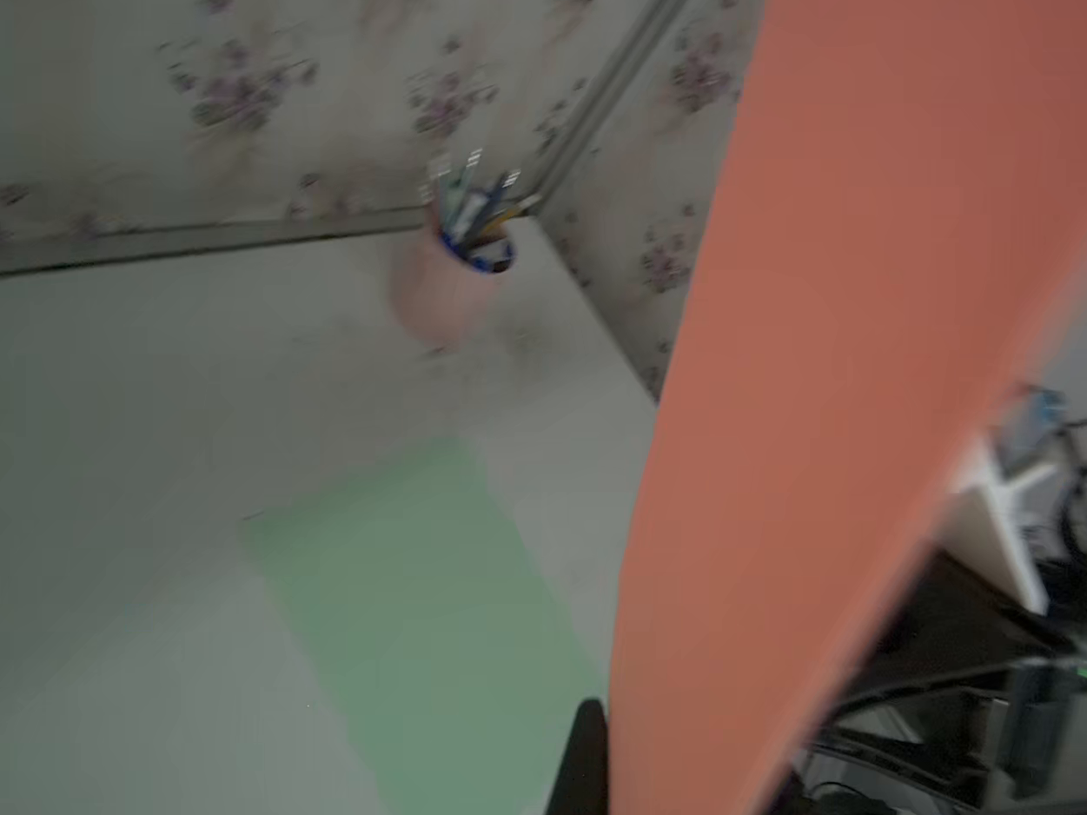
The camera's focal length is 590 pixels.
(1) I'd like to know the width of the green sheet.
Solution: approx. 20.5 cm
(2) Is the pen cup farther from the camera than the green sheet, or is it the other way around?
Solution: the pen cup
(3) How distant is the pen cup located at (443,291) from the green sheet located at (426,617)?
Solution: approx. 29.1 cm
